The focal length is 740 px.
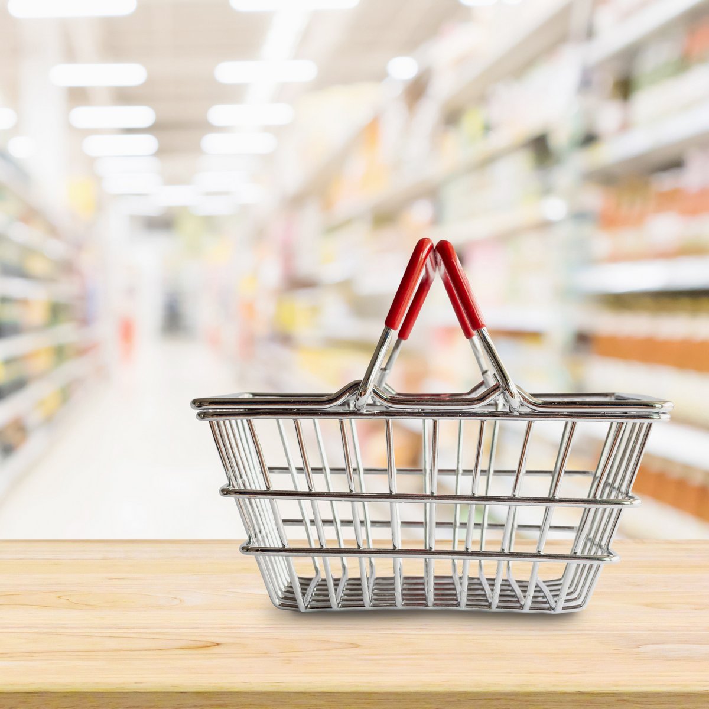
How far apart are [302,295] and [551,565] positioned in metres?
6.92

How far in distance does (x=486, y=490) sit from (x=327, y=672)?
23 centimetres

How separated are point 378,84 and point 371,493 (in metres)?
10.6

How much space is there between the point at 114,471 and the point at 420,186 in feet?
9.58

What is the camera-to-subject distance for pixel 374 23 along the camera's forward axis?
9.48 metres

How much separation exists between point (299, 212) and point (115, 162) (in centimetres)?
939

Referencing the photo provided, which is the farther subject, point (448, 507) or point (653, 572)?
point (448, 507)

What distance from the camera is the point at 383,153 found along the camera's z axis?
14.9ft

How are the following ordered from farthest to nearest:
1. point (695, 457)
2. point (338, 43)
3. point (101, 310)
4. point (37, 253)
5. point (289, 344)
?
point (101, 310) > point (338, 43) > point (289, 344) > point (37, 253) > point (695, 457)

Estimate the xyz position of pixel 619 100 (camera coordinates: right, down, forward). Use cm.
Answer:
(88, -84, 246)

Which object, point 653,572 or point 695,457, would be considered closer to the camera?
point 653,572

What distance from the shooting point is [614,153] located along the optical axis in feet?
7.55

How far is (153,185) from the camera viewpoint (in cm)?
1861

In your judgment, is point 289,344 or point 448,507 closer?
point 448,507

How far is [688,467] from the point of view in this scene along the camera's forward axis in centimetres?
218

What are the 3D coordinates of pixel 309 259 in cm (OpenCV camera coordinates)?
(-41, -86, 672)

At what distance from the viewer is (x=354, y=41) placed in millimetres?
10039

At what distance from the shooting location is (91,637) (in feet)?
1.87

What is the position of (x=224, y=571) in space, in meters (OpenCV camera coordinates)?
(-0.13, 0.21, 0.72)

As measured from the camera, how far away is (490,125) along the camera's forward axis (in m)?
3.23

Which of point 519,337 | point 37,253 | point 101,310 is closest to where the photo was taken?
point 519,337

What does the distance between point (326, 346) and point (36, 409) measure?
232cm

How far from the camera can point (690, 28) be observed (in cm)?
218
